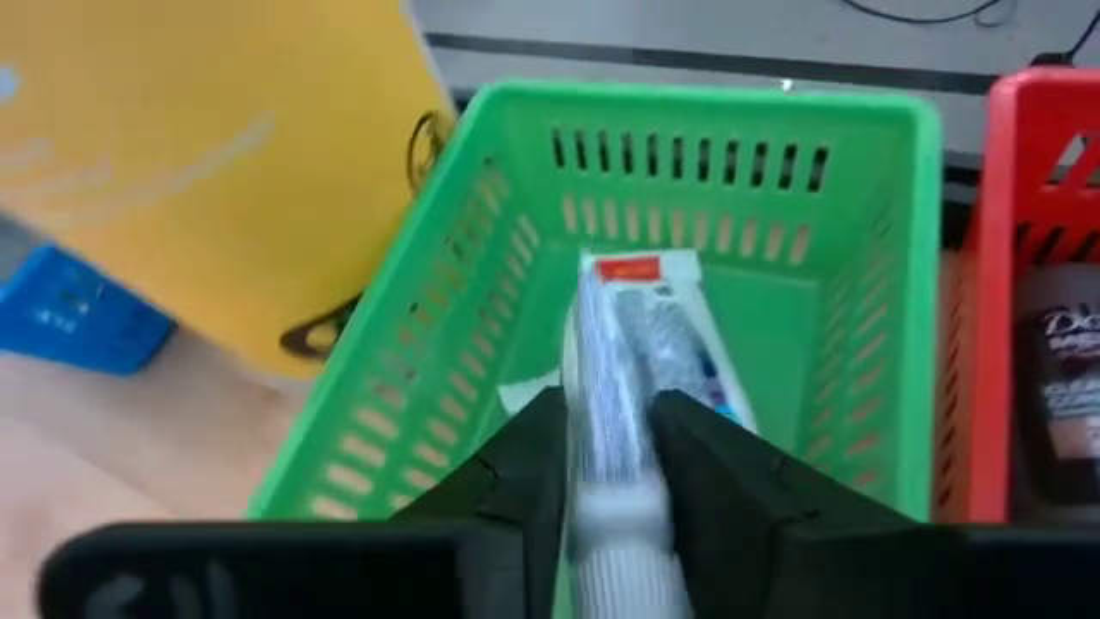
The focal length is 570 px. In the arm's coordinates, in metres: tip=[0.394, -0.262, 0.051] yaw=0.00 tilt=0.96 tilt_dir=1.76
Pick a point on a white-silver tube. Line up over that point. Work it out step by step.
White-silver tube: at (605, 389)
Where the gripper would land: (608, 411)
Offset right in the image ≈ 0.001 m
Offset up in the image ≈ 0.000 m
Image right, in the arm's axes = (cos(yaw), sin(yaw)) = (cos(0.00), sin(0.00)) = (1.000, 0.000)
Image up, in the arm's axes = (-sin(yaw), cos(yaw)) = (0.000, 1.000)
Move = offset right * image right + offset up * image up = 0.001 * (1.000, 0.000) + 0.000 * (0.000, 1.000) = (0.001, 0.000) m
Target = tip + move = (0.394, -0.262) + (0.001, 0.000) = (0.395, -0.262) m
Length of the move = sqrt(0.001^2 + 0.000^2) = 0.001 m
Lined up already (within 0.02 m)? 0.001 < 0.02, so yes
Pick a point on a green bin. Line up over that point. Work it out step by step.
Green bin: at (860, 310)
Where the gripper would land: (608, 411)
Offset right in the image ≈ 0.057 m
Offset up in the image ≈ 0.029 m
Image right, in the arm's axes = (cos(yaw), sin(yaw)) = (cos(0.00), sin(0.00)) = (1.000, 0.000)
Image up, in the arm's axes = (-sin(yaw), cos(yaw)) = (0.000, 1.000)
Move = offset right * image right + offset up * image up = 0.057 * (1.000, 0.000) + 0.029 * (0.000, 1.000) = (0.057, 0.029) m
Target = tip + move = (0.394, -0.262) + (0.057, 0.029) = (0.451, -0.233) m
Length of the move = sqrt(0.057^2 + 0.029^2) = 0.064 m
Lined up already (within 0.02 m)? 0.064 >= 0.02, so no
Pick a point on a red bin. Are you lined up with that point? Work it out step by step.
Red bin: at (1032, 293)
Where the gripper would land: (608, 411)
Offset right in the image ≈ 0.099 m
Offset up in the image ≈ 0.034 m
Image right, in the arm's axes = (cos(yaw), sin(yaw)) = (cos(0.00), sin(0.00)) = (1.000, 0.000)
Image up, in the arm's axes = (-sin(yaw), cos(yaw)) = (0.000, 1.000)
Move = offset right * image right + offset up * image up = 0.099 * (1.000, 0.000) + 0.034 * (0.000, 1.000) = (0.099, 0.034) m
Target = tip + move = (0.394, -0.262) + (0.099, 0.034) = (0.493, -0.228) m
Length of the move = sqrt(0.099^2 + 0.034^2) = 0.105 m
Lined up (within 0.02 m)? 0.105 >= 0.02, so no
